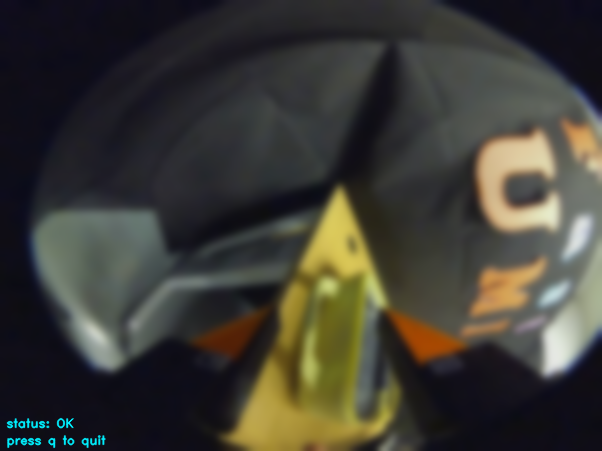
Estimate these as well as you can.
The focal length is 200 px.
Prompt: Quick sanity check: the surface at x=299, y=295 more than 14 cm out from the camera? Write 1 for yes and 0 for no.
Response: 1

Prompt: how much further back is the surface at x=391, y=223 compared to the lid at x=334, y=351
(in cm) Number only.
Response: 42.3

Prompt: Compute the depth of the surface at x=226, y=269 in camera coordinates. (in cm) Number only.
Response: 46.0

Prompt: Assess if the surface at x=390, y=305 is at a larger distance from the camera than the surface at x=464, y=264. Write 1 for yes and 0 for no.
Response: 1

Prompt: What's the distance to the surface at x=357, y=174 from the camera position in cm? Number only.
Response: 56.0

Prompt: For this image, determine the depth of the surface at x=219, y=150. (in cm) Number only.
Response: 47.0

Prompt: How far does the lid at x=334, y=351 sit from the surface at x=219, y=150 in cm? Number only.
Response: 54.0

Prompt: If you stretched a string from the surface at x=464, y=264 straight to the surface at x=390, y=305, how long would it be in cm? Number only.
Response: 42.8

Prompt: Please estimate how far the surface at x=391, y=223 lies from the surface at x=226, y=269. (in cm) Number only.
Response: 49.9

